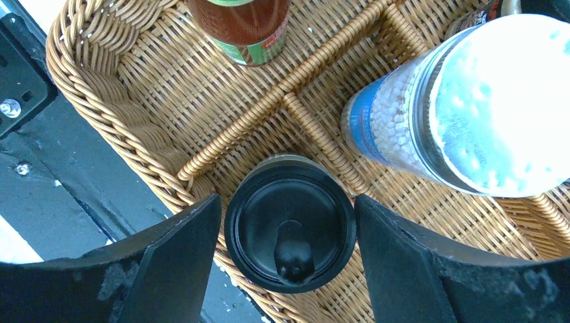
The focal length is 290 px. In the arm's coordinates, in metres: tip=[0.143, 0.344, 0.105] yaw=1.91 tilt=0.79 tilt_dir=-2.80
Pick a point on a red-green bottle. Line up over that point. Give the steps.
Red-green bottle: at (242, 27)
Where the gripper would land: (286, 200)
Error right in the image ≈ -0.019 m
Error up in the image ≈ 0.081 m
Image right, in the arm's axes = (cos(yaw), sin(yaw)) = (cos(1.91), sin(1.91)) = (-0.333, 0.943)
Image up, in the arm's axes = (-sin(yaw), cos(yaw)) = (-0.943, -0.333)
Move = error right × image right + error up × image up = -0.019 × (-0.333, 0.943) + 0.081 × (-0.943, -0.333) = (-0.070, -0.045) m
Target = tip + move = (0.143, 0.344) + (-0.070, -0.045) = (0.073, 0.299) m
Length of the move = √((-0.070)² + (-0.045)²) = 0.083 m
Lined up already (within 0.02 m)? 0.083 ≥ 0.02, so no
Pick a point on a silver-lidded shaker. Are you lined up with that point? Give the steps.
Silver-lidded shaker: at (471, 101)
Where the gripper would land: (286, 200)
Error right in the image ≈ 0.057 m
Error up in the image ≈ 0.042 m
Image right, in the arm's axes = (cos(yaw), sin(yaw)) = (cos(1.91), sin(1.91)) = (-0.333, 0.943)
Image up, in the arm's axes = (-sin(yaw), cos(yaw)) = (-0.943, -0.333)
Move = error right × image right + error up × image up = 0.057 × (-0.333, 0.943) + 0.042 × (-0.943, -0.333) = (-0.059, 0.040) m
Target = tip + move = (0.143, 0.344) + (-0.059, 0.040) = (0.084, 0.384) m
Length of the move = √((-0.059)² + 0.040²) = 0.071 m
Lined up (within 0.02 m)? 0.071 ≥ 0.02, so no
